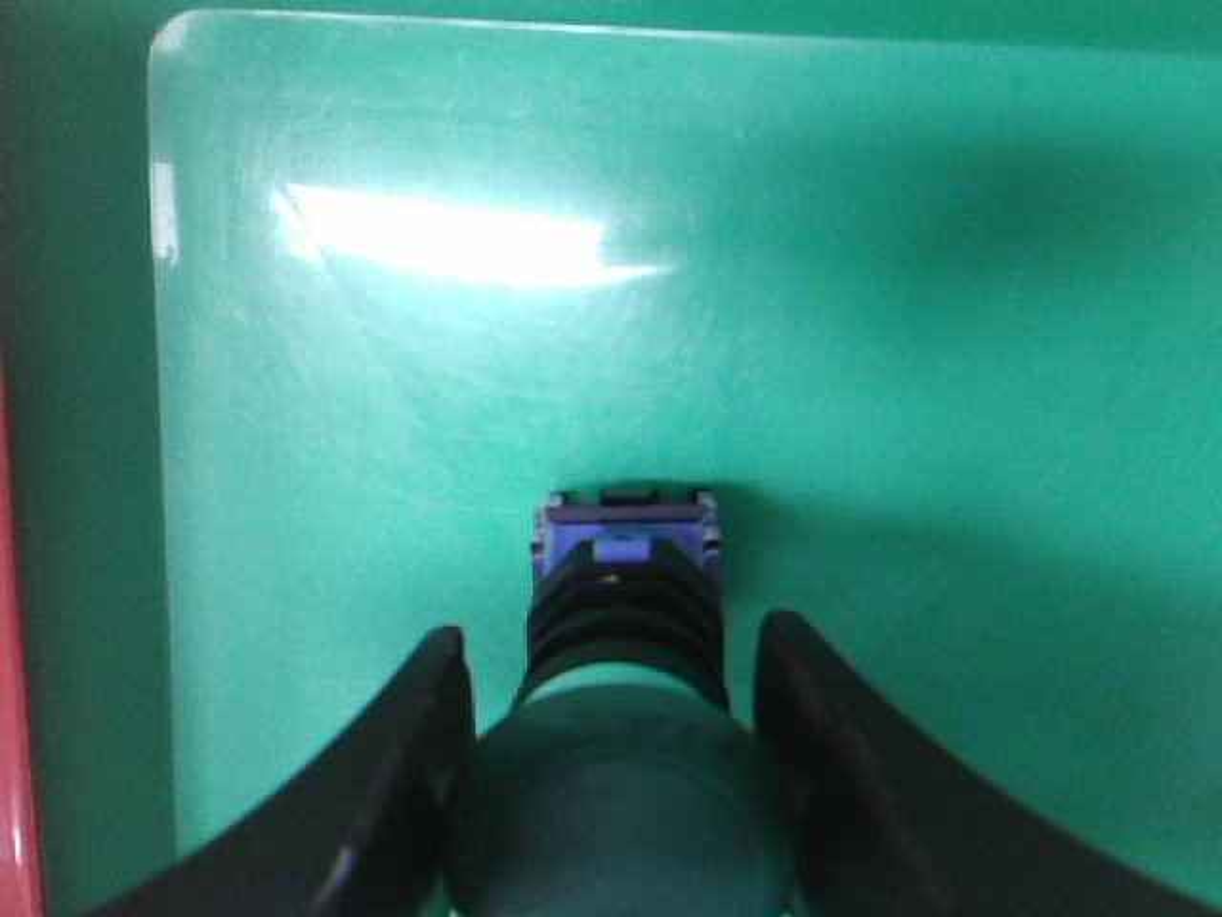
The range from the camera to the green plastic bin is 171 mm.
